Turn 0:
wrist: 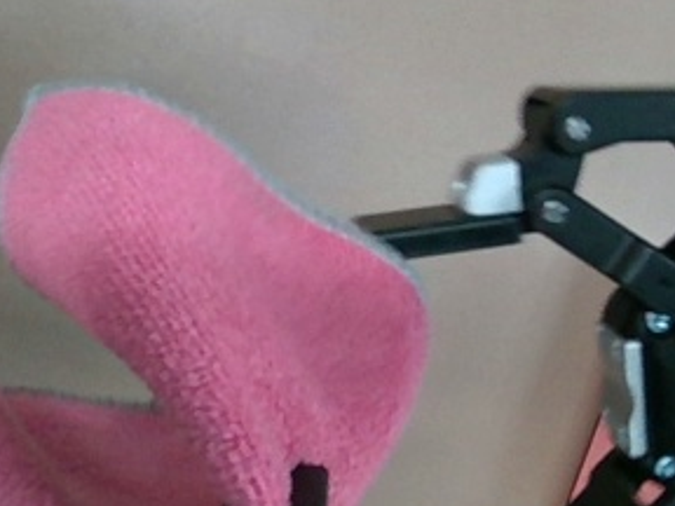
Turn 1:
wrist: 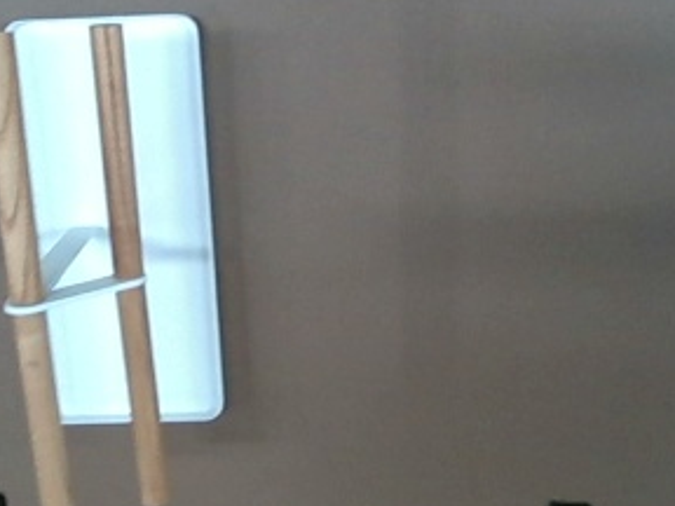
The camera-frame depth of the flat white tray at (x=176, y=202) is 51.1 centimeters.
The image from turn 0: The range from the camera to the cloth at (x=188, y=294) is 15.4 centimeters.
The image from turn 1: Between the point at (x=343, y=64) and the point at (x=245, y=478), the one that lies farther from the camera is the point at (x=245, y=478).
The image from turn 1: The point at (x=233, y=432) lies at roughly 56.4 centimeters from the camera.
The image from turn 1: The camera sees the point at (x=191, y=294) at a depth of 52.8 centimeters.
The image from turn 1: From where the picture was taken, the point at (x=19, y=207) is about 38.9 centimeters away.
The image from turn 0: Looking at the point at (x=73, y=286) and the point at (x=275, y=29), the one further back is the point at (x=275, y=29).
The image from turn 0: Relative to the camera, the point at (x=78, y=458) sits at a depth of 16.5 centimeters.
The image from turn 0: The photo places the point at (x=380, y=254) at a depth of 18.4 centimeters.
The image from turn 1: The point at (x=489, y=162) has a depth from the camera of 51.5 centimeters.
